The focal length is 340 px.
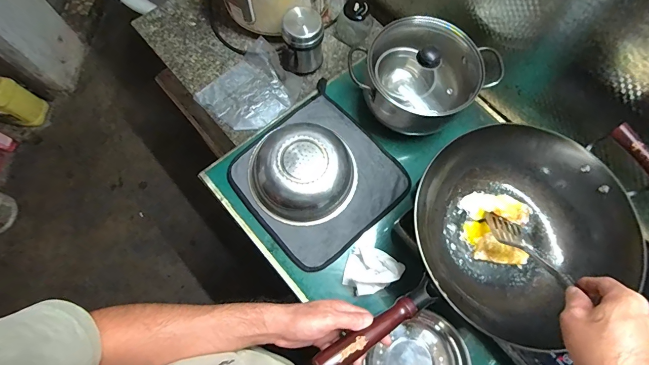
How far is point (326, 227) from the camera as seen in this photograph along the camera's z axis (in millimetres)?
673

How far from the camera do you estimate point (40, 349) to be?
0.984 ft

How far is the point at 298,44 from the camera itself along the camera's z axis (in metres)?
0.71

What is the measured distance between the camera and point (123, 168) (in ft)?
5.13

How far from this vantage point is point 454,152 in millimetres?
543

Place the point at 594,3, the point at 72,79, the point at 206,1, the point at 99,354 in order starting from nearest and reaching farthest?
the point at 99,354
the point at 594,3
the point at 206,1
the point at 72,79

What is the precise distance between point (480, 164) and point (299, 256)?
1.237 ft

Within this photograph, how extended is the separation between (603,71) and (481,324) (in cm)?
46.0

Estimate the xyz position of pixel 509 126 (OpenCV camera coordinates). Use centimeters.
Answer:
(31.8, -9.7, 58.9)

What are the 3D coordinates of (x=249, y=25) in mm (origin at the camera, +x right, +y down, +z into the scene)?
(-174, -365, 791)

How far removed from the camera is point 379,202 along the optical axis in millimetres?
689

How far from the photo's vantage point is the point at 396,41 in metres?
0.70

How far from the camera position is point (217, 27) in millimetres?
842

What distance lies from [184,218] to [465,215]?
4.102 ft

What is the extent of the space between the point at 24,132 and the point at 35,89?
0.21 meters

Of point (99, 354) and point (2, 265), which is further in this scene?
point (2, 265)

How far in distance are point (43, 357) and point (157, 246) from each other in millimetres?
1289

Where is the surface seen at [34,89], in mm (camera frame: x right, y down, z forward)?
(-1320, -423, 1557)

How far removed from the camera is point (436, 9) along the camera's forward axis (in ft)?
2.45

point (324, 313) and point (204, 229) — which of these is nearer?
point (324, 313)

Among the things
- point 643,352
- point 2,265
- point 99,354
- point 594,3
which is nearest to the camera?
point 643,352

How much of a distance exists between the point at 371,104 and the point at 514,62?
29.8 cm

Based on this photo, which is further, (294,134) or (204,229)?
(204,229)
